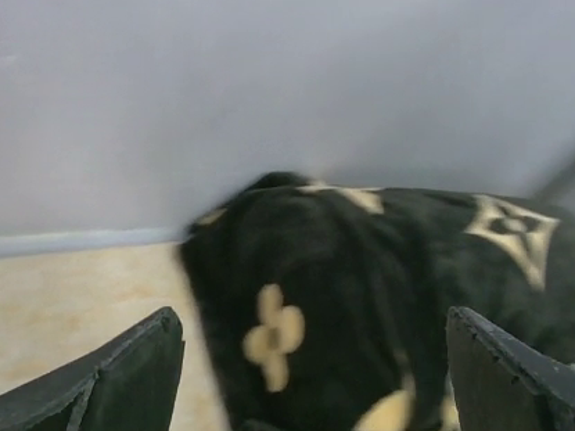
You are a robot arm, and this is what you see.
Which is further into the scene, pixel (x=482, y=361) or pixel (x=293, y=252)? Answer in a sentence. In this photo, of pixel (x=482, y=361) and pixel (x=293, y=252), the more distant one is pixel (x=293, y=252).
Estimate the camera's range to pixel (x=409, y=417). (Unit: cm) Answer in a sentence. As far as I can tell, pixel (x=409, y=417) is 51.9 cm from the camera.
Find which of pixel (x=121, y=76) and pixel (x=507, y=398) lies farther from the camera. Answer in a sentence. Comparing how far pixel (x=121, y=76) and pixel (x=507, y=398) are from the camera, the farther is pixel (x=121, y=76).
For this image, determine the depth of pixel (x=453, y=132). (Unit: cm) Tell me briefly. From the lens, pixel (x=453, y=132) is about 78.4 cm away.
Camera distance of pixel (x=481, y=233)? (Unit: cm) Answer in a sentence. The estimated depth of pixel (x=481, y=233) from the camera is 63.4 cm.
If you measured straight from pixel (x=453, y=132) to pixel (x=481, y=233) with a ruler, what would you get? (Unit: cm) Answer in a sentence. Taking depth into account, pixel (x=453, y=132) and pixel (x=481, y=233) are 20.7 cm apart.
